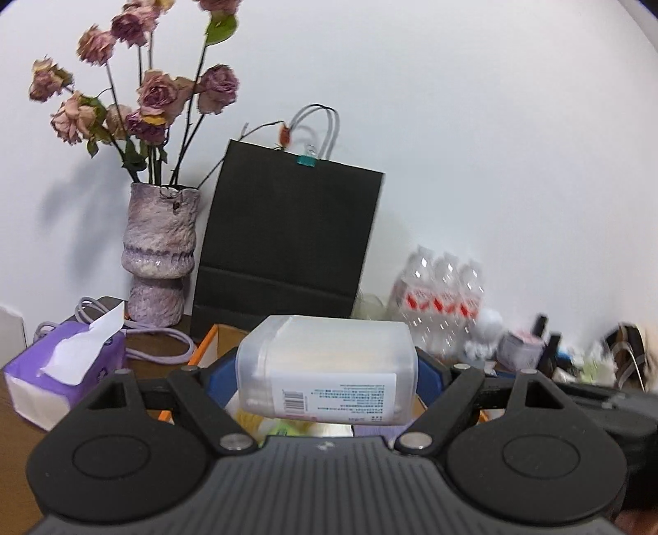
Prompt: the camera and the spot at (336, 112) less than 300 mm apart? (yes/no)
Response: no

Prompt: the camera and the spot at (266, 64) less than 200 mm apart? (yes/no)
Response: no

Prompt: the camera and the spot at (485, 289) less than 1600 mm apart? (yes/no)
Response: yes

Prompt: the camera and the spot at (94, 222) less than 300 mm apart? (yes/no)
Response: no

